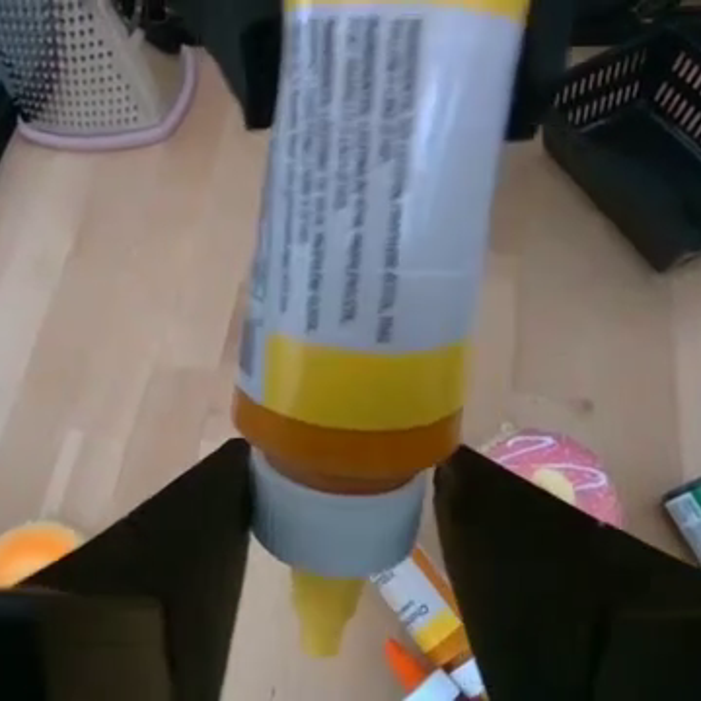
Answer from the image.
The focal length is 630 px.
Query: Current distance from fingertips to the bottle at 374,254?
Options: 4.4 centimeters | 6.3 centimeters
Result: 4.4 centimeters
